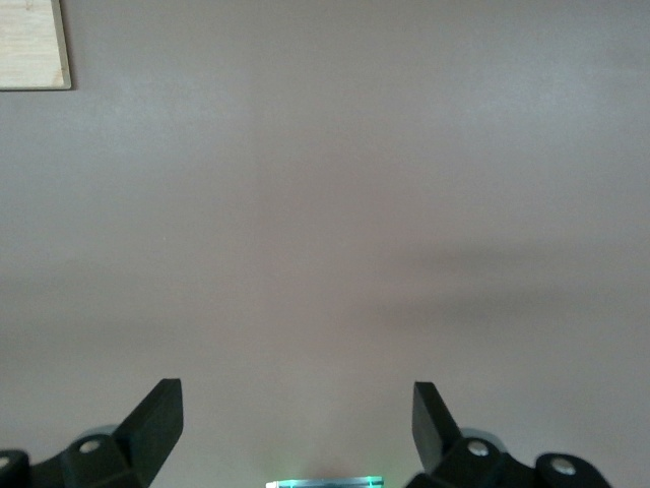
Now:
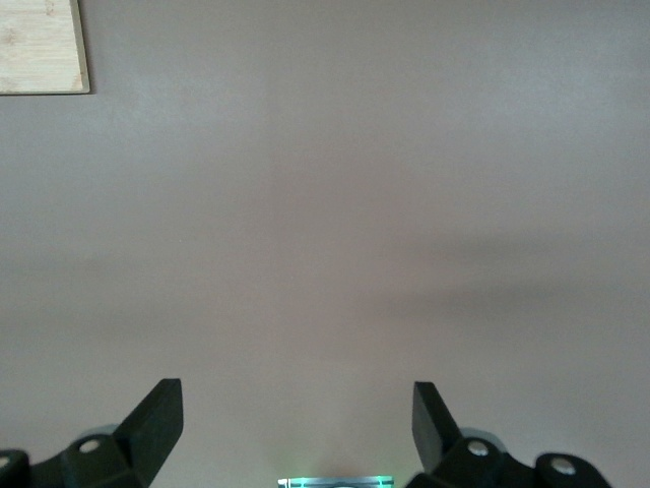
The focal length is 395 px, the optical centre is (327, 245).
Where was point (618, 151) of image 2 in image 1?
[598, 147]
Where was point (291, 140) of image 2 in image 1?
[277, 136]
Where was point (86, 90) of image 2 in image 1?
[68, 86]
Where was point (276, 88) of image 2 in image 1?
[261, 85]
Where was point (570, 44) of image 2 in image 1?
[549, 41]
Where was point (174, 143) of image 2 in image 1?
[157, 140]
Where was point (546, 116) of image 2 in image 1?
[528, 112]
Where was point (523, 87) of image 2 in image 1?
[505, 84]
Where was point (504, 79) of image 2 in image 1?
[486, 76]
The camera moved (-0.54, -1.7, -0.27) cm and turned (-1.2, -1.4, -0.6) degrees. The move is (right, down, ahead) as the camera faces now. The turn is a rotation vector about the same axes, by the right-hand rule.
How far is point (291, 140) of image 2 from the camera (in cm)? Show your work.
Same point in image 1: (277, 136)
Lens distortion: small
Corrected for the turn = (277, 136) rotated by (1.2, 1.4, 0.6) degrees = (288, 127)
Shift in y = 127 - 140 = -13 px
Pixels from centre = 127 - 245 = -118 px
Depth = (focal length * move down - pixels from centre * move ahead) / shift = (395 * (-1.7) - (-118) * (-0.27)) / (-13) = (-671.5 - 31.86) / (-13) = -703.36 / (-13) = 54.1 cm
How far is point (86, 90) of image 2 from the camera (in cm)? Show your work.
Same point in image 1: (68, 86)
Lens distortion: small
Corrected for the turn = (68, 86) rotated by (1.2, 1.4, 0.6) degrees = (81, 76)
Shift in y = 76 - 90 = -14 px
Pixels from centre = 76 - 245 = -169 px
Depth = (focal length * move down - pixels from centre * move ahead) / shift = (395 * (-1.7) - (-169) * (-0.27)) / (-14) = (-671.5 - 45.63) / (-14) = -717.13 / (-14) = 51.2 cm
